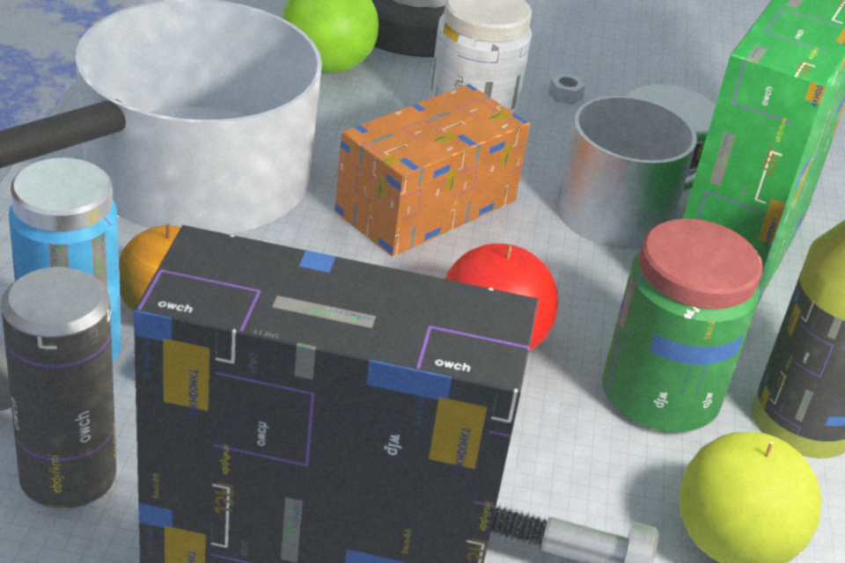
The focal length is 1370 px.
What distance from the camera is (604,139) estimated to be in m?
1.038

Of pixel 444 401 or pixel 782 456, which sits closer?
pixel 444 401

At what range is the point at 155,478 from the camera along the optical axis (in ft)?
2.004

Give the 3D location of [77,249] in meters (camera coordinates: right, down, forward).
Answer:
(-0.192, -0.018, 0.763)

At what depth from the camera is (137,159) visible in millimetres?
918

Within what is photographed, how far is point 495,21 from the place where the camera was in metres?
1.022

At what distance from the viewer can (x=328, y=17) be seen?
3.587 feet

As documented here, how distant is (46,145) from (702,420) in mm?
441

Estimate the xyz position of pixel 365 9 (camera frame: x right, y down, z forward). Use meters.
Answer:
(-0.046, -0.221, 1.109)

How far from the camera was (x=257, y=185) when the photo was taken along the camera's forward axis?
3.093ft

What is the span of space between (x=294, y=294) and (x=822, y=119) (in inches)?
17.42

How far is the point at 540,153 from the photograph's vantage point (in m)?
1.085

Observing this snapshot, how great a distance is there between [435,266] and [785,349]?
0.253m

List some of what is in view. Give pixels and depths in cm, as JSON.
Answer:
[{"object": "pot", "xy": [191, 83], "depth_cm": 106.0}]

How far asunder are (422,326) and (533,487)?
0.880ft

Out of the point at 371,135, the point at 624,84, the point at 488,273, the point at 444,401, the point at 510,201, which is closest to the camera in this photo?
the point at 444,401

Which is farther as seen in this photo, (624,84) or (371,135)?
(624,84)

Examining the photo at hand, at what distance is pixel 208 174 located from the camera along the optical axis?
3.019 ft
